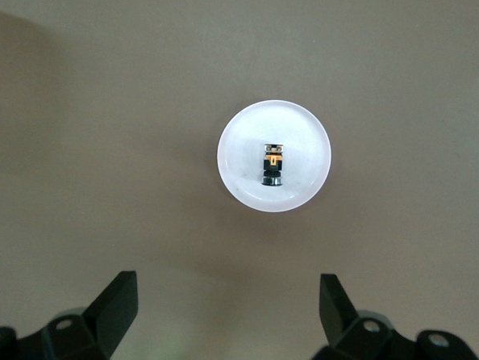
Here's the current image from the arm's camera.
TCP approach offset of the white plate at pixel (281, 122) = 36 cm
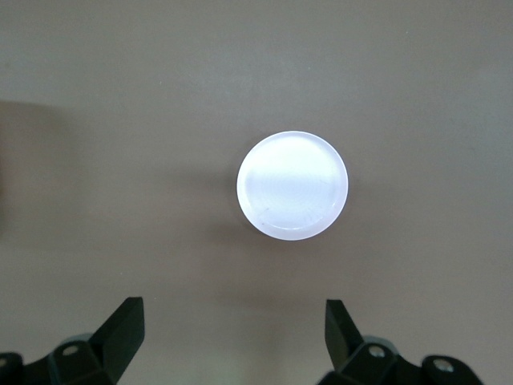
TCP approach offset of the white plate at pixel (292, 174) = 37 cm
